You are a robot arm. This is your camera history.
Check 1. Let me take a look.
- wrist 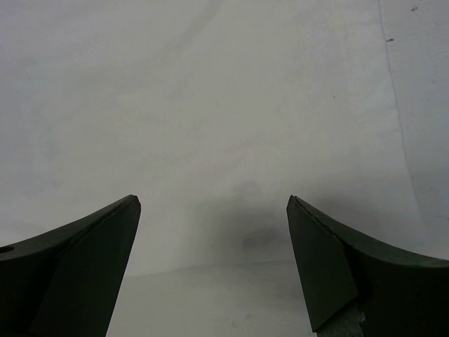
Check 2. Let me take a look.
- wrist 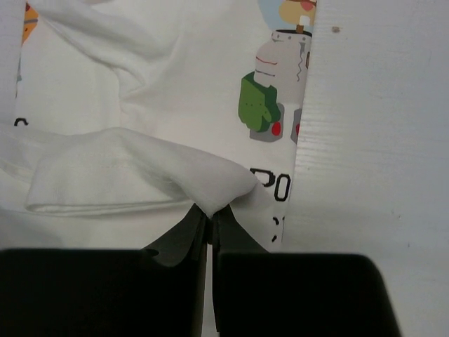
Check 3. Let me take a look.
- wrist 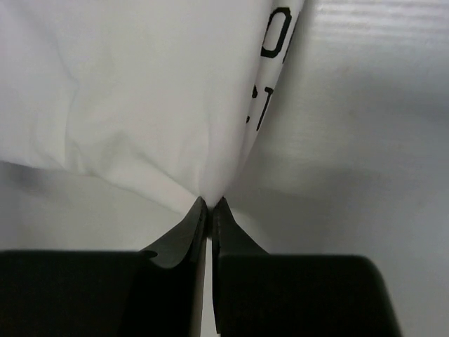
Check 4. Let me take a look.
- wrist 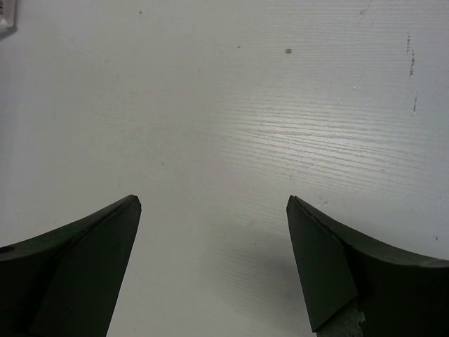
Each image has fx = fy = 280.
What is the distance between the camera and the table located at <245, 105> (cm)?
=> 29.3 cm.
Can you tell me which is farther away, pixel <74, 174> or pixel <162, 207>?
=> Pixel <74, 174>.
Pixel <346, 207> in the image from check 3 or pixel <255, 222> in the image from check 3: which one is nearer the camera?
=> Pixel <346, 207> in the image from check 3.
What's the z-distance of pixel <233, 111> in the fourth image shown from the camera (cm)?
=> 29.9 cm.
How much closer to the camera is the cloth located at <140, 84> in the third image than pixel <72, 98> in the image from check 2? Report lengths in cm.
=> 7.8 cm.
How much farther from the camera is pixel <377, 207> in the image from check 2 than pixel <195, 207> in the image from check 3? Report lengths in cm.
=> 9.2 cm.
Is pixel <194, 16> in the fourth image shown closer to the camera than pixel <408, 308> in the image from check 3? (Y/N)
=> N.
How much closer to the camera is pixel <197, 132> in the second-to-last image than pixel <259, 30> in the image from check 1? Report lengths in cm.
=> 5.2 cm.
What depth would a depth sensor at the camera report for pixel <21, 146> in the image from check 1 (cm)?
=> 27.7 cm.
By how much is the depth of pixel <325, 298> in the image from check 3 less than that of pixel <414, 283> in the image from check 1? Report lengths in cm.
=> 2.1 cm.
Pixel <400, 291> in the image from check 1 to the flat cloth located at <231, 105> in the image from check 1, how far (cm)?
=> 17.8 cm.
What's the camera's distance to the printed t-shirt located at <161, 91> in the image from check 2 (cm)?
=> 23.0 cm.
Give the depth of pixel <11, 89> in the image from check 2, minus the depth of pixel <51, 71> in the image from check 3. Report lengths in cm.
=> 6.1 cm.
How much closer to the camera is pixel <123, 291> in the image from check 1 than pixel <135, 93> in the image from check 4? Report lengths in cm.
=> 8.8 cm.
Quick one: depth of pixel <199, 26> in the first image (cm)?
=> 21.4 cm.
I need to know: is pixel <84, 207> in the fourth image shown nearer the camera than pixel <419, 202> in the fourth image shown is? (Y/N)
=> N.
